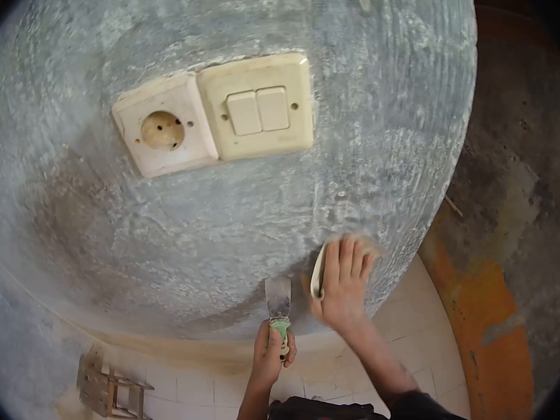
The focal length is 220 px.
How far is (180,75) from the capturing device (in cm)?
12.1

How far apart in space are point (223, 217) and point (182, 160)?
0.277 feet

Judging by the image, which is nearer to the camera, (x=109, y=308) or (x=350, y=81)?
(x=350, y=81)

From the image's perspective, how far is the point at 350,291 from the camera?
301 mm

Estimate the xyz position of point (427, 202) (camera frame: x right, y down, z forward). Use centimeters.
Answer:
(19.3, -1.1, 23.4)

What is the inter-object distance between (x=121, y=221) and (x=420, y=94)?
0.356 metres

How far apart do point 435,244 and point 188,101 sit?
6.304 feet

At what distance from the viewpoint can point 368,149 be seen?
0.184 metres

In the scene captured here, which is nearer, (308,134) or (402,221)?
(308,134)

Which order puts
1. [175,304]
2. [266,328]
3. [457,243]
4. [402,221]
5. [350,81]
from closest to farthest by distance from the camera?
[350,81] < [402,221] < [266,328] < [175,304] < [457,243]

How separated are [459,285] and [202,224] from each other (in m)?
1.797

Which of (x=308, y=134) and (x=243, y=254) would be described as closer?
(x=308, y=134)

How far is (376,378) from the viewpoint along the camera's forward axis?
285mm

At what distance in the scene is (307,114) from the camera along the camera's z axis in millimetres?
153

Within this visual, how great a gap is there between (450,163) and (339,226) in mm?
164

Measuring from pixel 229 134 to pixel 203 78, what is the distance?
49 mm

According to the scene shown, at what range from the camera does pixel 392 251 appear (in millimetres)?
302

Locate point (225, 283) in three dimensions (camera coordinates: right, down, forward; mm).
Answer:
(-88, 120, 330)

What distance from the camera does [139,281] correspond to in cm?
32.2

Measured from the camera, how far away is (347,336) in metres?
0.296

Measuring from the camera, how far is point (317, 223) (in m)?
0.248

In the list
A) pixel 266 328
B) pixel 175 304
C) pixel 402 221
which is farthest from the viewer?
pixel 175 304

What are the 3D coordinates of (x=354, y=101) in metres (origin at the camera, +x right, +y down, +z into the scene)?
(0.061, -0.088, 0.153)
